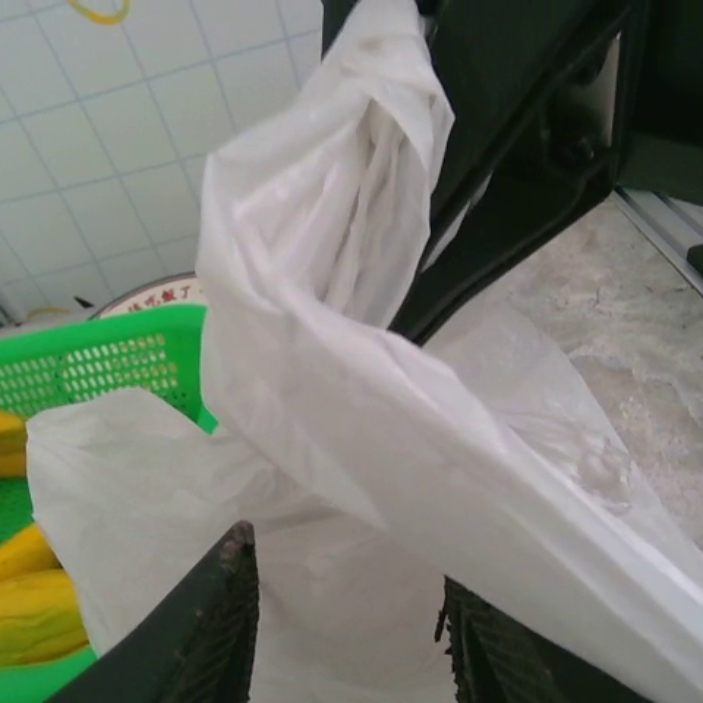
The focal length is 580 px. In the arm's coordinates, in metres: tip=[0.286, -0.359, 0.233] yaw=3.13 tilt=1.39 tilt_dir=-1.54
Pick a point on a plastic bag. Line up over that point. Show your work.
Plastic bag: pixel (387, 467)
Where the gripper would land: (353, 551)
Offset right in the picture ≈ 0.010 m
Offset up in the picture ≈ -0.010 m (as if seen from straight overhead; perspective puts the point's pixel above the landing spot)
Picture right, in the arm's axes = (cos(yaw), sin(yaw)) = (cos(3.13), sin(3.13)) = (-1.000, 0.012)
Picture up, in the arm's axes = (-sin(yaw), cos(yaw)) = (-0.012, -1.000)
Move = offset right × picture right + offset up × picture up = 0.010 × (-1.000, 0.012) + (-0.010) × (-0.012, -1.000) = (-0.010, 0.010) m
New position = tip + move = (0.286, -0.359) + (-0.010, 0.010) = (0.276, -0.349) m
Distance to move = √((-0.010)² + 0.010²) = 0.014 m
Lined up already (within 0.02 m)? 0.014 < 0.02, so yes
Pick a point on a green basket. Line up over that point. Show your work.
Green basket: pixel (27, 374)
Where the gripper would land: (353, 551)
Offset right in the picture ≈ -0.284 m
Offset up in the picture ≈ 0.278 m
Picture right, in the arm's axes = (cos(yaw), sin(yaw)) = (cos(3.13), sin(3.13)) = (-1.000, 0.012)
Picture up, in the arm's axes = (-sin(yaw), cos(yaw)) = (-0.012, -1.000)
Move = offset right × picture right + offset up × picture up = -0.284 × (-1.000, 0.012) + 0.278 × (-0.012, -1.000) = (0.281, -0.281) m
New position = tip + move = (0.286, -0.359) + (0.281, -0.281) = (0.567, -0.640) m
Distance to move = √(0.281² + (-0.281)²) = 0.397 m
Lined up already (within 0.02 m)? 0.397 ≥ 0.02, so no
